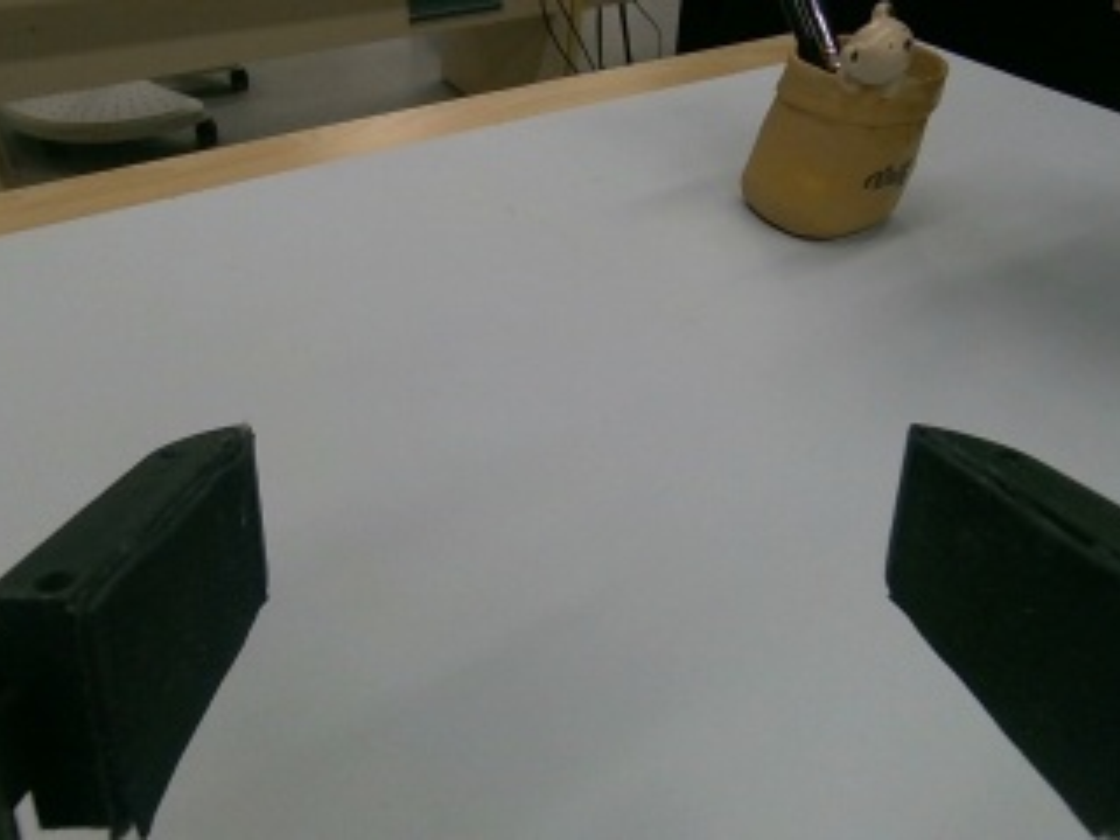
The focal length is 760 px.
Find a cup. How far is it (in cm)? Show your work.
Position in the image: (827, 166)
Endpoints: (772, 107), (916, 162)
Span in the image = sqrt((916 - 772)^2 + (162 - 107)^2) = 154 px
Actual span ≈ 7.5 cm
Distance = focal length * actual span / span in the image = 760 * 7.5 / 154 = 37.0 cm
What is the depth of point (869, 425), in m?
0.287
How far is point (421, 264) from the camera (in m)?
0.360
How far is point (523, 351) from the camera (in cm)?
31.3
